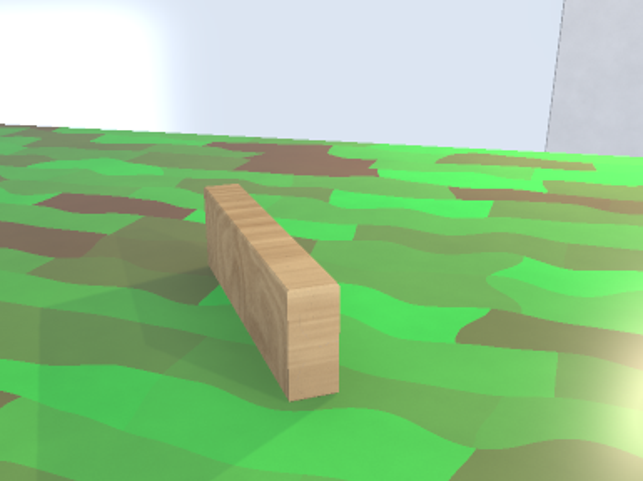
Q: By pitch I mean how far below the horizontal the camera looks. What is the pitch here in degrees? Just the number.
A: 20
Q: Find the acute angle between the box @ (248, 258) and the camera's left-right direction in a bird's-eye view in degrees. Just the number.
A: 69
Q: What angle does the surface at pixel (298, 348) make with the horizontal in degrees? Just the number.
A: 90
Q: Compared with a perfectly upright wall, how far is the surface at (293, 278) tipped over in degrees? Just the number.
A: 89
